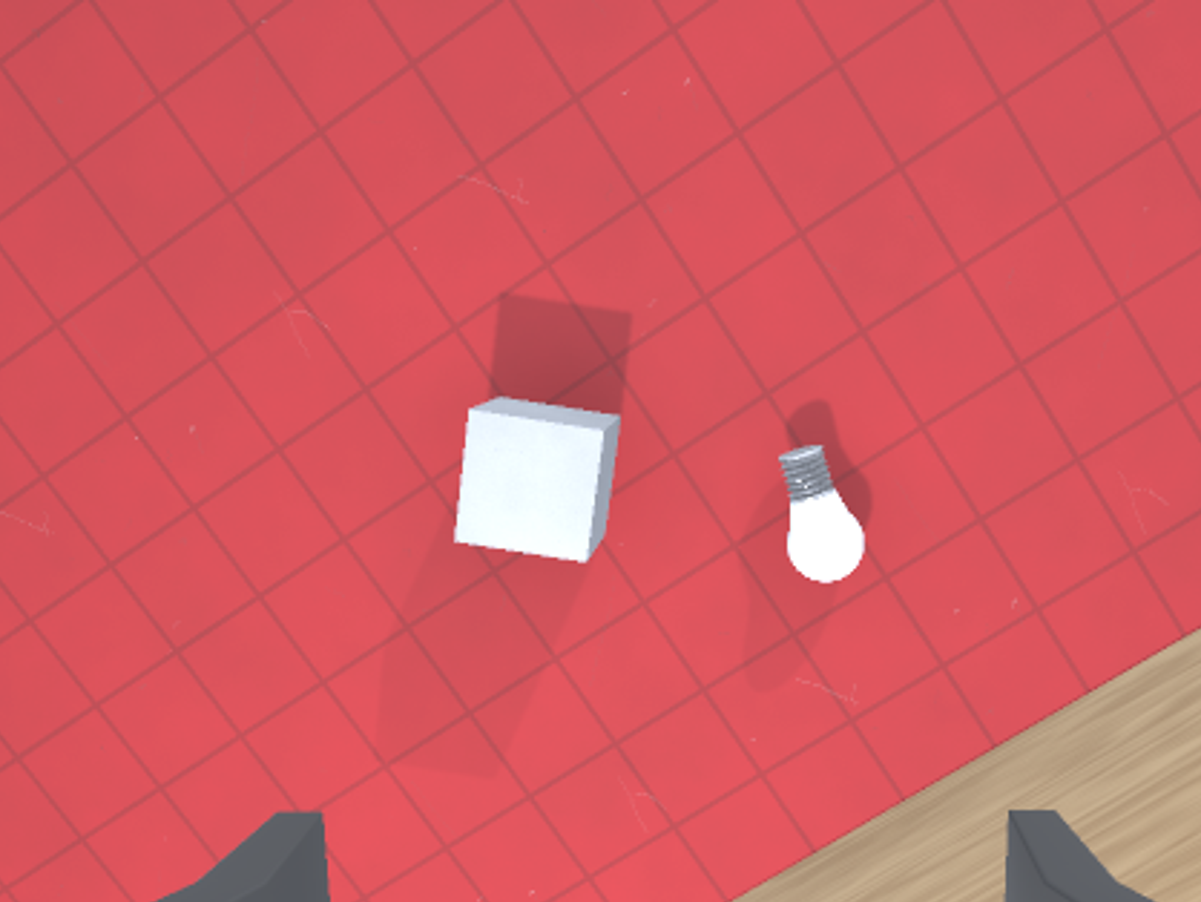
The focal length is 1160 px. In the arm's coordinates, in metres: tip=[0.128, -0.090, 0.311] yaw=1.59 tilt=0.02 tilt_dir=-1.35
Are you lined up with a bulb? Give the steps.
Bulb: pixel (820, 518)
Going straight down, the gripper lands at: (735, 483)
Offset right in the picture ≈ 0.031 m
Offset up in the picture ≈ -0.009 m
Picture right, in the arm's axes = (cos(yaw), sin(yaw)) = (cos(1.59), sin(1.59)) = (-0.019, 1.000)
Picture up, in the arm's axes = (-sin(yaw), cos(yaw)) = (-1.000, -0.019)
Move = offset right × picture right + offset up × picture up = 0.031 × (-0.019, 1.000) + (-0.009) × (-1.000, -0.019) = (0.008, 0.031) m
Goal = tip + move = (0.128, -0.090) + (0.008, 0.031) = (0.136, -0.059) m
Length of the move = √(0.008² + 0.031²) = 0.032 m
Lined up (within 0.02 m)? 0.032 ≥ 0.02, so no
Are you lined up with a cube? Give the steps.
Cube: pixel (535, 478)
Going straight down, the gripper lands at: (735, 483)
Offset right in the picture ≈ -0.065 m
Offset up in the picture ≈ 0.009 m
Picture right, in the arm's axes = (cos(yaw), sin(yaw)) = (cos(1.59), sin(1.59)) = (-0.019, 1.000)
Picture up, in the arm's axes = (-sin(yaw), cos(yaw)) = (-1.000, -0.019)
Move = offset right × picture right + offset up × picture up = -0.065 × (-0.019, 1.000) + 0.009 × (-1.000, -0.019) = (-0.008, -0.065) m
Goal = tip + move = (0.128, -0.090) + (-0.008, -0.065) = (0.120, -0.155) m
Length of the move = √((-0.008)² + (-0.065)²) = 0.065 m
Lined up (within 0.02 m)? 0.065 ≥ 0.02, so no
